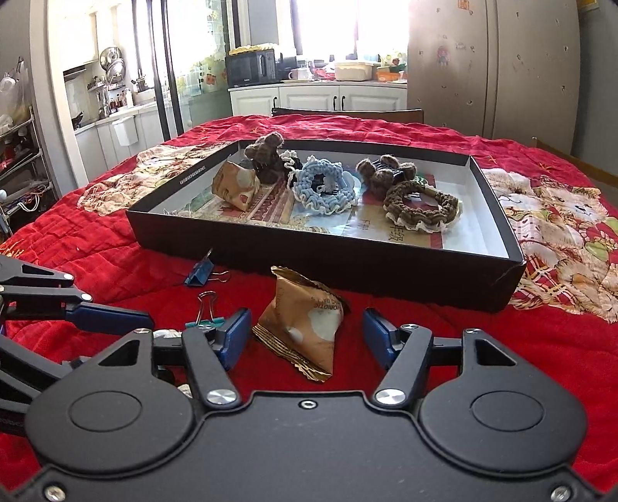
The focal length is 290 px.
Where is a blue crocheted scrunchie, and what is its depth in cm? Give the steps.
Position in the image: (338, 202)
Edges: (305, 164), (343, 211)
Span in pixels = sqrt((343 - 305)^2 + (211 - 164)^2) = 60 px
True span: about 5.8 cm
Depth = focal length * true span / span in pixels = 290 * 5.8 / 60 = 28.0 cm
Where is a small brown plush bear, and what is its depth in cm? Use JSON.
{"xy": [385, 173], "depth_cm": 26.2}
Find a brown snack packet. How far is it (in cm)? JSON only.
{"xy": [299, 324], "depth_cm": 14.0}
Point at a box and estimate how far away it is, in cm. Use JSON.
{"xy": [471, 265], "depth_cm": 14.6}
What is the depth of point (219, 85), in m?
2.016
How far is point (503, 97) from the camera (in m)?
0.972
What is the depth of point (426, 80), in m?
1.114
